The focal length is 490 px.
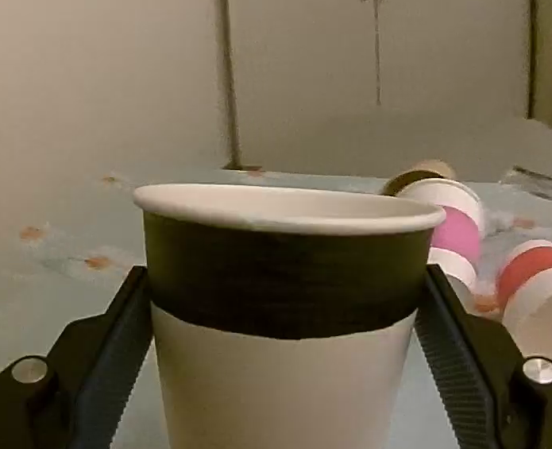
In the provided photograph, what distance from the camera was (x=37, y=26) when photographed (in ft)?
2.615

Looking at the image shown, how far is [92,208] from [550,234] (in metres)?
0.442

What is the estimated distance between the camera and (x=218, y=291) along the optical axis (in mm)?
87

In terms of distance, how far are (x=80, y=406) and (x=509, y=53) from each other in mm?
1588

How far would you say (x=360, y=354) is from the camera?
93 mm

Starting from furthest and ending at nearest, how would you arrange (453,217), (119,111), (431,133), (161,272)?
(119,111) > (431,133) > (453,217) > (161,272)

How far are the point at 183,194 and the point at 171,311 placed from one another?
1.26 inches

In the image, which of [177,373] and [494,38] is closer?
[177,373]

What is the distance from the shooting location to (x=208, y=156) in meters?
1.610

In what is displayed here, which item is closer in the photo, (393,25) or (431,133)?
(431,133)

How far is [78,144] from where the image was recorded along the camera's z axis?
0.974 meters

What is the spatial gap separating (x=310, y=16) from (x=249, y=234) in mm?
1559

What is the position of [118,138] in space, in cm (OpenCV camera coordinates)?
(-37.9, -19.9, 111.9)

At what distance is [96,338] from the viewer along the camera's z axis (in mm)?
88

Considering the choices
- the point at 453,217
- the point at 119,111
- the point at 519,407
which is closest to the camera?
the point at 519,407

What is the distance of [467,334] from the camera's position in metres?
0.087

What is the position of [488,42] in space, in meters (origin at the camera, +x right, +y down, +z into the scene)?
(0.670, -0.554, 1.352)

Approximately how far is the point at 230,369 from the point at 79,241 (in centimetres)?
38.6

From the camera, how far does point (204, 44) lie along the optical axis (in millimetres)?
1480

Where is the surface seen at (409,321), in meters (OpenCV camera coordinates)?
(0.029, 0.022, 0.102)

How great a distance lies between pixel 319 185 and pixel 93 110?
0.696 m

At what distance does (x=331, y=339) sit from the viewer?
0.089 m

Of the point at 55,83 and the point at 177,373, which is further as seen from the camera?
the point at 55,83
